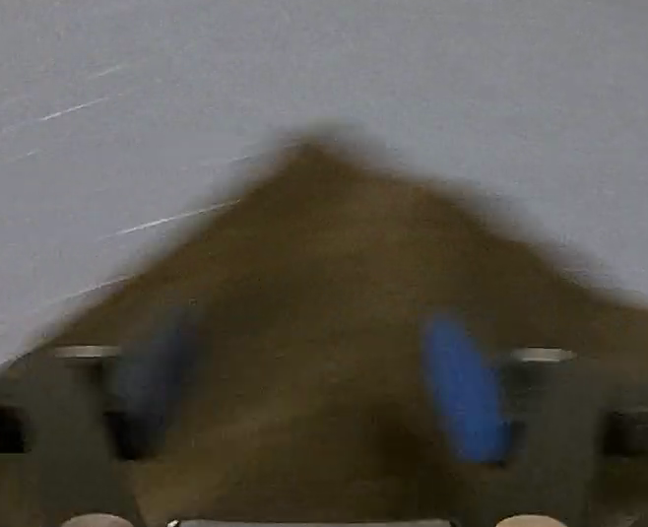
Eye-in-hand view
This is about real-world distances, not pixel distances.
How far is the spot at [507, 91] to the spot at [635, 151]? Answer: 7.3 cm
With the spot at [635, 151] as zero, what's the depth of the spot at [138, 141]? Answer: 10.8 cm
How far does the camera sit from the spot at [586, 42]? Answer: 33.6 cm
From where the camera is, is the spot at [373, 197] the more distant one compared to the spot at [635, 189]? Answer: Yes
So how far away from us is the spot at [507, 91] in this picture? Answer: 33.0 cm
